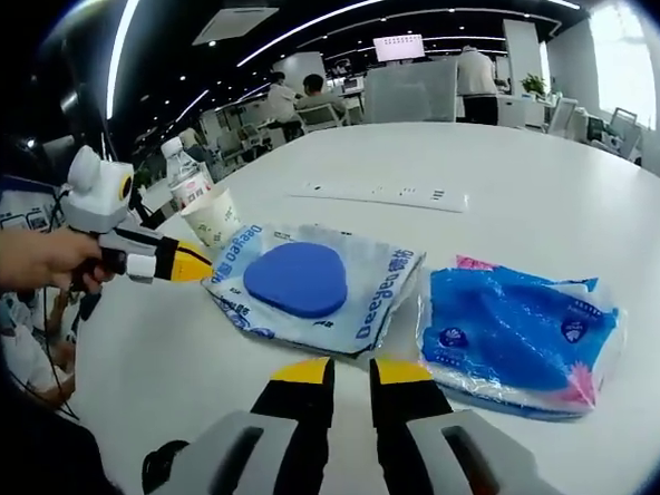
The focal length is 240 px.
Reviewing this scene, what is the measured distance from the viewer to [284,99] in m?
3.10

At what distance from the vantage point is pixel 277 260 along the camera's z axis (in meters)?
0.24

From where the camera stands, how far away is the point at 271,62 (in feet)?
13.48

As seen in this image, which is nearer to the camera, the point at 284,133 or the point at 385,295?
the point at 385,295

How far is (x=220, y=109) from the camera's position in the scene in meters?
4.54

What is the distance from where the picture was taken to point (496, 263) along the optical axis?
17.9 cm

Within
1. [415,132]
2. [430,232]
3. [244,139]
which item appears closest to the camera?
[430,232]

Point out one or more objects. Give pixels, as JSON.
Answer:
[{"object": "clear pouch", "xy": [316, 283]}, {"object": "wall screen", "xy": [398, 46]}]

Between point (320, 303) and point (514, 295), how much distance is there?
141mm

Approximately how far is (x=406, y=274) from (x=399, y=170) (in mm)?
281

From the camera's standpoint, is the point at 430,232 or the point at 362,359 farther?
the point at 430,232

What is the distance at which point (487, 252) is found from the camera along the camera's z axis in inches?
7.59

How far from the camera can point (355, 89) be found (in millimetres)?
3008

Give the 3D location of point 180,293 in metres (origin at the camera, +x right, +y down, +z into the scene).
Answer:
(-0.208, 0.061, 0.274)

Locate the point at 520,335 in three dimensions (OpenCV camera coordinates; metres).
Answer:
(0.104, 0.048, 0.092)

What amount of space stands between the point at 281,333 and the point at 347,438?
97mm

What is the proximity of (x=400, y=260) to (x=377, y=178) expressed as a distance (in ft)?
0.76

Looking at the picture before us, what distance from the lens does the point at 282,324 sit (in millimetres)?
186
